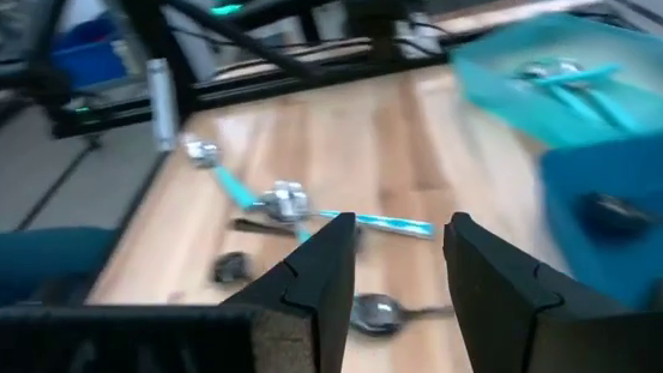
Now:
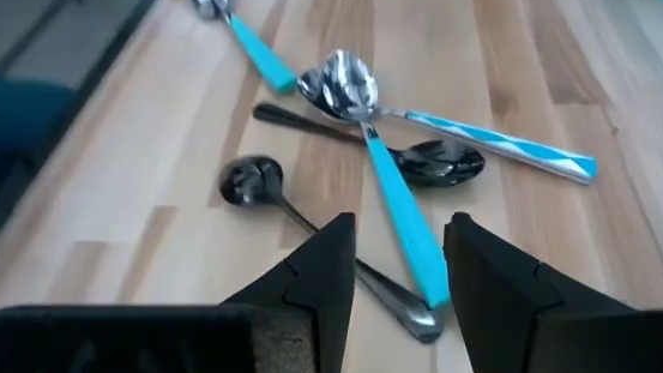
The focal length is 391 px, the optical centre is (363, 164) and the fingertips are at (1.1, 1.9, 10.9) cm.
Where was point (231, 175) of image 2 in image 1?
[218, 267]
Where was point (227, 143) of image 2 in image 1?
[214, 248]
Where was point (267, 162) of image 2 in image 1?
[241, 255]
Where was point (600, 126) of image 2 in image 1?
[442, 202]
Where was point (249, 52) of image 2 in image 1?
[227, 187]
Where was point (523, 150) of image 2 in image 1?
[392, 224]
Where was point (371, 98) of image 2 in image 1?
[301, 206]
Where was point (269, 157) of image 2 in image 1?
[242, 252]
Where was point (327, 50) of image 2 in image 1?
[276, 180]
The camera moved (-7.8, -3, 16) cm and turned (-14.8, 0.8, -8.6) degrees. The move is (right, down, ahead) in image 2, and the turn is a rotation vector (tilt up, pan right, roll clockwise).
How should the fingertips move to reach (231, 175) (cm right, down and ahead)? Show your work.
Same point in image 1: (218, 267)
Lens distortion: small
Without the rotation = (218, 267) rotated by (14.8, -0.8, 8.6) degrees = (210, 142)
Parallax in y = 142 - 175 = -33 px
Pixels from centre = 142 - 164 = -22 px
Depth = (focal length * move down - pixels from centre * move ahead) / parallax = (391 * (-3) - (-22) * 16) / (-33) = (-1173 - (-352)) / (-33) = -821 / (-33) = 24.9 cm
Right of the camera = (x - centre x) * depth / focal length = (231 - 363) * 24.9 / 391 = -8.4 cm
Down from the camera = (y - centre y) * depth / focal length = (175 - 164) * 24.9 / 391 = 0.7 cm
From the fingertips = (right, down, depth) - fingertips = (-8.4, 0.7, 24.9) - (1.1, 1.9, 10.9) = (-9.5, -1.2, 14.0) cm
Between the fingers? no
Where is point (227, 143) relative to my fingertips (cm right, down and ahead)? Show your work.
Same point in image 1: (214, 248)
Lens distortion: small
Without the rotation = (214, 248) rotated by (14.8, -0.8, 8.6) degrees = (207, 123)
Parallax in x = 207 - 227 = -20 px
Pixels from centre = 207 - 363 = -156 px
Depth = (focal length * move right - pixels from centre * move ahead) / parallax = (391 * (-7.8) - (-156) * 16) / (-20) = (-3049.8 - (-2496)) / (-20) = -553.8 / (-20) = 27.7 cm
Right of the camera = (x - centre x) * depth / focal length = (227 - 363) * 27.7 / 391 = -9.6 cm
Down from the camera = (y - centre y) * depth / focal length = (143 - 164) * 27.7 / 391 = -1.5 cm
From the fingertips = (right, down, depth) - fingertips = (-9.6, -1.5, 27.7) - (1.1, 1.9, 10.9) = (-10.7, -3.4, 16.8) cm
Between the fingers? no
